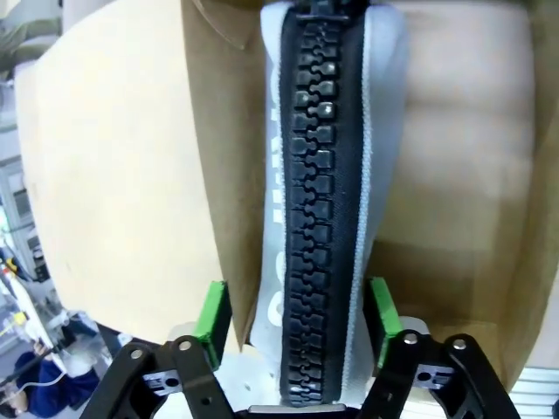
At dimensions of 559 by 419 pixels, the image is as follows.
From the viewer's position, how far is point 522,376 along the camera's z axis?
199 millimetres

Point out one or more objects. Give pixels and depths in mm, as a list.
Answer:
- grey zip pencil case (318, 219): 101 mm

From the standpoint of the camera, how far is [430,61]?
16.3 cm

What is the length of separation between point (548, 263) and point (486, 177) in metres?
0.07

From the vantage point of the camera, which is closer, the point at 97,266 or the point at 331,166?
the point at 331,166

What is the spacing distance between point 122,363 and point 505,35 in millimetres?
248

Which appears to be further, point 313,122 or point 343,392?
point 343,392

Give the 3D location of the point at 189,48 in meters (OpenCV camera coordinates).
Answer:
(-0.045, -0.085, 0.142)

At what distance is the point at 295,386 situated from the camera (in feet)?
0.39

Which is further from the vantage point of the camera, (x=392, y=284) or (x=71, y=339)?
(x=71, y=339)

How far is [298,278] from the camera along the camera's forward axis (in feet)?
0.35

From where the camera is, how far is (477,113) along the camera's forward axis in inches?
6.33

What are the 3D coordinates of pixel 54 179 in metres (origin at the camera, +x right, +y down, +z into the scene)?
(-0.182, -0.029, 0.211)

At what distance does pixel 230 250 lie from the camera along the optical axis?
18.5cm

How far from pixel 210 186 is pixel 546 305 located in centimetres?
18.2

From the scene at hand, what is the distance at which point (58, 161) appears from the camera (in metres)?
0.20

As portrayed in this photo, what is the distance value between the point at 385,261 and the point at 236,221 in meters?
0.12

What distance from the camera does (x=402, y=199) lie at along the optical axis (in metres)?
0.20
